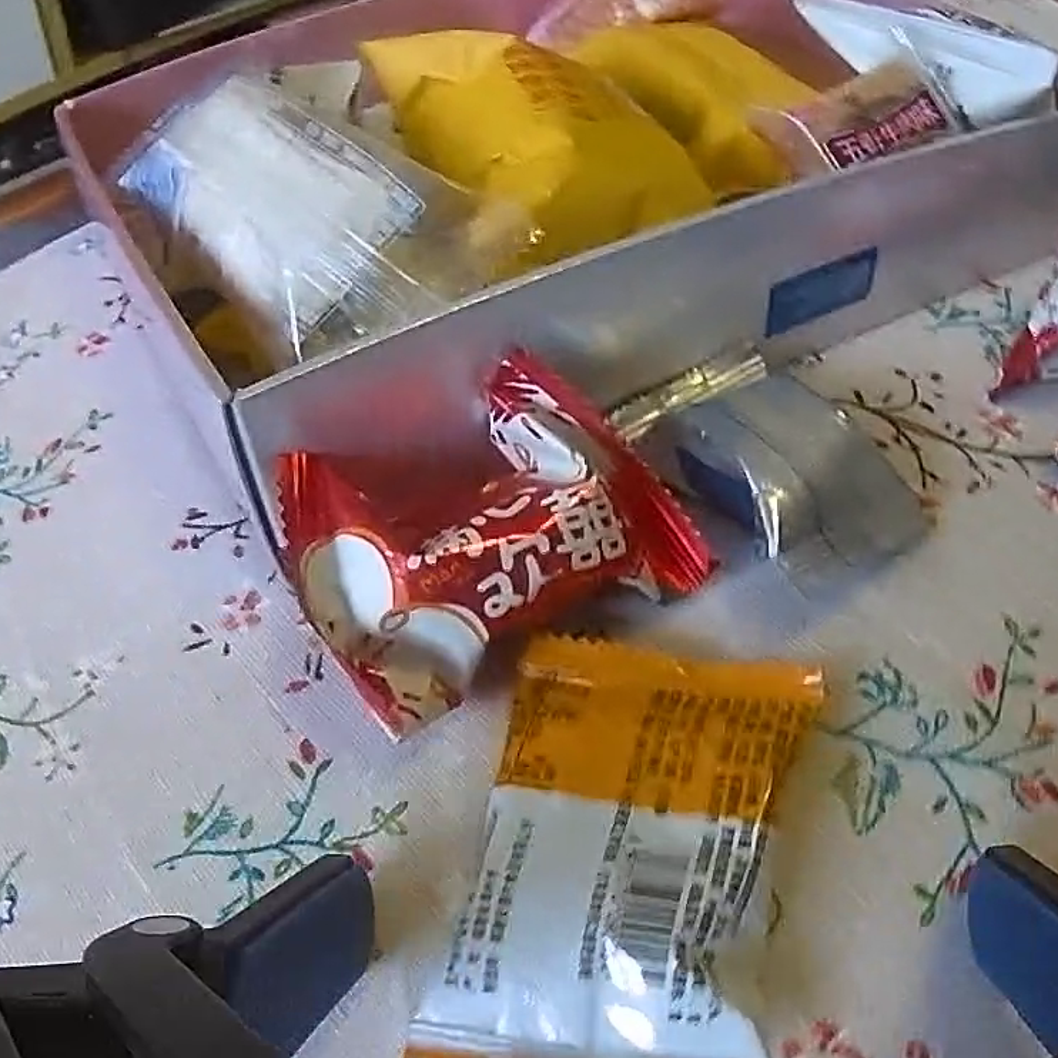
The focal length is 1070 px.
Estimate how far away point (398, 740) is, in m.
0.162
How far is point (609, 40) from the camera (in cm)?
27.3
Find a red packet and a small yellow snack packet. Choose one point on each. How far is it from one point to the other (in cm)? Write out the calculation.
Red packet: at (422, 575), depth ~ 16.0 cm
Small yellow snack packet: at (612, 930), depth ~ 14.4 cm
Gap in the image plane ~ 5.8 cm
Depth gap = 16.0 - 14.4 = 1.6 cm
Distance = sqrt(gap in the image plane**2 + depth gap**2) = sqrt(5.8**2 + 1.6**2) = 6.0 cm
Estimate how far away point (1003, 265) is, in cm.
26.0
